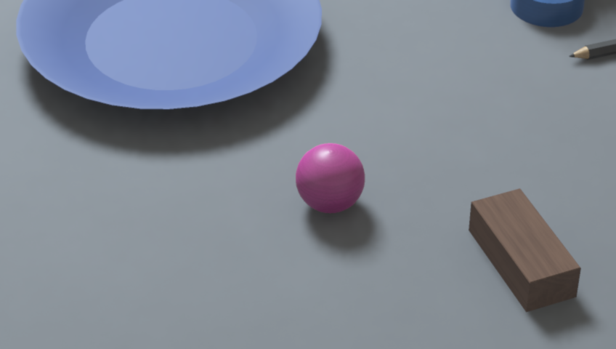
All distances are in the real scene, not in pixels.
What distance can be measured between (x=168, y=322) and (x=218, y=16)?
0.914ft

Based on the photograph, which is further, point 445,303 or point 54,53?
point 54,53

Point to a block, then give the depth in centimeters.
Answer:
[524, 250], 83.6 centimeters

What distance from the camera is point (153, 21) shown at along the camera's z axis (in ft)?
3.383

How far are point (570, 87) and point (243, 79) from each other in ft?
0.679

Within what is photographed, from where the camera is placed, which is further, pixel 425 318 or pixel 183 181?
pixel 183 181

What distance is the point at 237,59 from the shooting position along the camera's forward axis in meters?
0.999

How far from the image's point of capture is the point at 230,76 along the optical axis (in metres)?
0.983

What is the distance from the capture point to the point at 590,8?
1.049 meters

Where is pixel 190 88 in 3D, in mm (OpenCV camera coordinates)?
(-74, -54, 975)

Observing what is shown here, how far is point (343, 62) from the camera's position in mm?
1003

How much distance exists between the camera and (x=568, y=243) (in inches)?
34.38

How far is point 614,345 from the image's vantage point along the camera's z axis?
2.671ft

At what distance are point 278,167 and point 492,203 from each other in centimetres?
13.5

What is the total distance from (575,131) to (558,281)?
15.1 centimetres

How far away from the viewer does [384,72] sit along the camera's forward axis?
995 millimetres

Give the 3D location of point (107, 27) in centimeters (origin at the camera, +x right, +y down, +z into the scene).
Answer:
(-13.2, -9.7, 102.6)

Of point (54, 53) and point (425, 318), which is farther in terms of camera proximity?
point (54, 53)
